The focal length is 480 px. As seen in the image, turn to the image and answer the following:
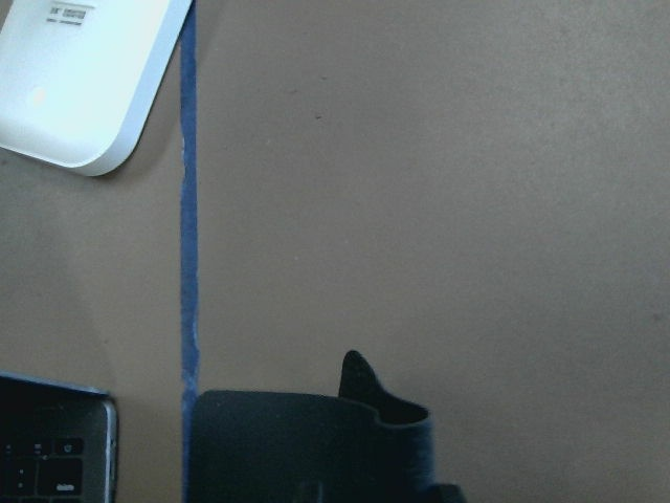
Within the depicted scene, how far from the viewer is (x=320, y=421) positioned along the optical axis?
0.508 ft

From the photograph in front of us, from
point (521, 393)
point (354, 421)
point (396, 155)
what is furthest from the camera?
point (396, 155)

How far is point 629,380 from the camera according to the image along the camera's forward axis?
184mm

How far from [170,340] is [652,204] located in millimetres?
225

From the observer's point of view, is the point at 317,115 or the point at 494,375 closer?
the point at 494,375

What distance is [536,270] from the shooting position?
201 mm

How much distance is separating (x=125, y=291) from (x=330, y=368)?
0.394 feet

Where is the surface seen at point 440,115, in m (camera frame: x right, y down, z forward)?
(0.048, -0.062, 0.225)

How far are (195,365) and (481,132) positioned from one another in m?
0.17

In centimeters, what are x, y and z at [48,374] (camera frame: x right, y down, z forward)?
(-15.6, 6.8, 26.2)

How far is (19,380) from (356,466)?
6.20 inches

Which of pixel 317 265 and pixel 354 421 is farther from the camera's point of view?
pixel 317 265

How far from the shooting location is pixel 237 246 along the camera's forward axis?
24.3 cm

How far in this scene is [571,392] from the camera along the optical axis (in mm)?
189

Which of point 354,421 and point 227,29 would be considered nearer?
point 354,421

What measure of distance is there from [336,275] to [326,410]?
7.9cm

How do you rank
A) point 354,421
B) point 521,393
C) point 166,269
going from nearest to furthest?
point 354,421 → point 521,393 → point 166,269

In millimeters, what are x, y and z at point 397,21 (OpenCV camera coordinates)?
(30, -113, 241)

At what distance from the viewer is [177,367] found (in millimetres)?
239

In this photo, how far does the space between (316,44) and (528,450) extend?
21.3 centimetres

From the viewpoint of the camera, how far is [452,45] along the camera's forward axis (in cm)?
23.0

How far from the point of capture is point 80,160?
0.26 metres

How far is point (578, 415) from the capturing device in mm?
186
